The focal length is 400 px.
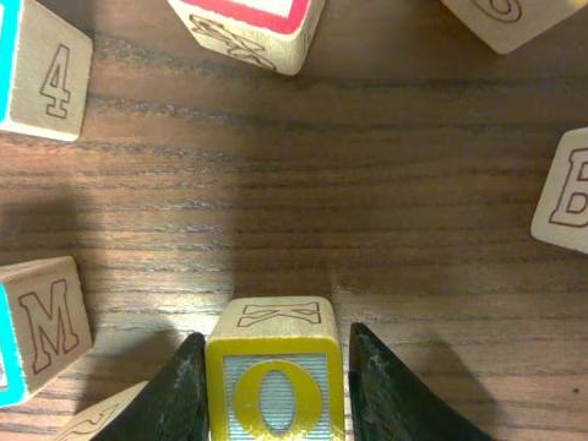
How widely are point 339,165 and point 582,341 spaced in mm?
84

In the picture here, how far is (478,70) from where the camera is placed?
0.109 meters

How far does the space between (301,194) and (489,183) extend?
5.1cm

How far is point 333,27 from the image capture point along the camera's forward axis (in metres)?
0.109

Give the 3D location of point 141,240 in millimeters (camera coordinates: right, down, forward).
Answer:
(-45, 6, 115)

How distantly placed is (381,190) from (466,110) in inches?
1.22

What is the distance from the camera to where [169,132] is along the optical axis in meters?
0.112

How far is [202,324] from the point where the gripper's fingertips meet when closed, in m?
0.031

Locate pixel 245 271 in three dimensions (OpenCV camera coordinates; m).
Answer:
(-0.014, 0.015, 0.115)

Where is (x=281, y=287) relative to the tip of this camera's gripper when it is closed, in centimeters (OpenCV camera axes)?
(0.3, -1.5, 2.1)

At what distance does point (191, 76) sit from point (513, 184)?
0.309ft

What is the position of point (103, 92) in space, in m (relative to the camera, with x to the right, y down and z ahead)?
(-0.055, -0.037, 0.111)

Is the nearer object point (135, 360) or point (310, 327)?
point (310, 327)

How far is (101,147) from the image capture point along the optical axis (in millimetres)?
113

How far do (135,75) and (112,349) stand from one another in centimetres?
8.2

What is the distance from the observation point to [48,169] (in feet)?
0.373

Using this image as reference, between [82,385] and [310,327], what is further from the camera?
[82,385]

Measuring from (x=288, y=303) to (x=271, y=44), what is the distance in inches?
2.55

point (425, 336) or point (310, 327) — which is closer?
point (310, 327)

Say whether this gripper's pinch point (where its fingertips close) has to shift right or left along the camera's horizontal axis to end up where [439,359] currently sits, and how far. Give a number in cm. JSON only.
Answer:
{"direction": "right", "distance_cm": 4.8}

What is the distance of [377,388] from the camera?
7.2 cm

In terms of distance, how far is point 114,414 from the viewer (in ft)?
0.348

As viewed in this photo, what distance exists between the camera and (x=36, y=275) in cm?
9.8

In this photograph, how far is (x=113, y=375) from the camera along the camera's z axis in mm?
119

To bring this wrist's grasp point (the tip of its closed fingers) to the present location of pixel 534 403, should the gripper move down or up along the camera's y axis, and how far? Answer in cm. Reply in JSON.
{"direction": "down", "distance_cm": 1.8}
